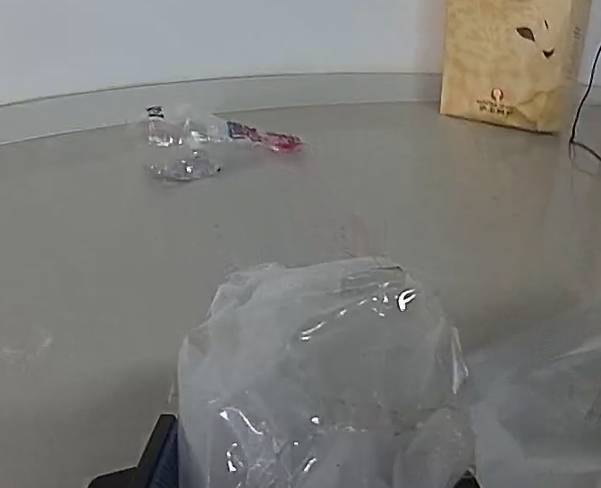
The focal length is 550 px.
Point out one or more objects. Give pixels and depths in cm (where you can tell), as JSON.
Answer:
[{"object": "yellow paper bag", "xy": [514, 34], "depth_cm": 78.6}, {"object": "crumpled clear plastic bag", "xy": [328, 405]}, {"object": "red-blue wrapper", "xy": [270, 136], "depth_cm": 65.6}, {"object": "grey counter", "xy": [13, 315], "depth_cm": 32.8}]

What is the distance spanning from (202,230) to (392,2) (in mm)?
630

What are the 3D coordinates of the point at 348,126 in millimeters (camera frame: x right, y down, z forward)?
(69, -169, 779)

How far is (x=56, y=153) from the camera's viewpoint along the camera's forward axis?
0.626 metres

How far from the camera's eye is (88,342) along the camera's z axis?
311 millimetres

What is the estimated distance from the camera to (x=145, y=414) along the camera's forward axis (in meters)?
0.264

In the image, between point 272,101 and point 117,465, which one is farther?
point 272,101

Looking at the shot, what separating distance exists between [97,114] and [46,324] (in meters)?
0.466

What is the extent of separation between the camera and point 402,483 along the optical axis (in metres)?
0.090

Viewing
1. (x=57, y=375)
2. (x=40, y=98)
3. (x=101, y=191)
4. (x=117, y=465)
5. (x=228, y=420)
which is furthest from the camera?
(x=40, y=98)

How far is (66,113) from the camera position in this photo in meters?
0.688

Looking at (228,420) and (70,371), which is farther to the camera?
(70,371)

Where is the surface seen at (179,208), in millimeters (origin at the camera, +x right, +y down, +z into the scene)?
(-110, -33, 494)

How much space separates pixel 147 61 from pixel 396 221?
445 millimetres

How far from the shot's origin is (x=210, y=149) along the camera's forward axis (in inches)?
25.05

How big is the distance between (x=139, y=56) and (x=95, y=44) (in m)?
0.066

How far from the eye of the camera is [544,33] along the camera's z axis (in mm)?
766

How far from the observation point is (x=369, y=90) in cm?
91.9
